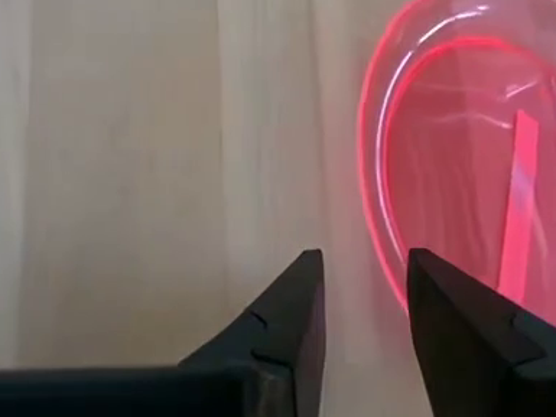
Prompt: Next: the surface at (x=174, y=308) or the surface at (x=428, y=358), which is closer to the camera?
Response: The surface at (x=428, y=358).

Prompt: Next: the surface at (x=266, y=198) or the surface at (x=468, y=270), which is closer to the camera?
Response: The surface at (x=266, y=198).

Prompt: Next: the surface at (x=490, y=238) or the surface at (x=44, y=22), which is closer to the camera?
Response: The surface at (x=44, y=22).

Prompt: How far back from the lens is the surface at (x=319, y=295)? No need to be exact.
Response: 9 centimetres.

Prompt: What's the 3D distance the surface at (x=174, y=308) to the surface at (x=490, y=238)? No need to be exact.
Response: 11 centimetres.

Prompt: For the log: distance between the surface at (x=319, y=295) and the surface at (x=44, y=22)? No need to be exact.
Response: 10 centimetres.

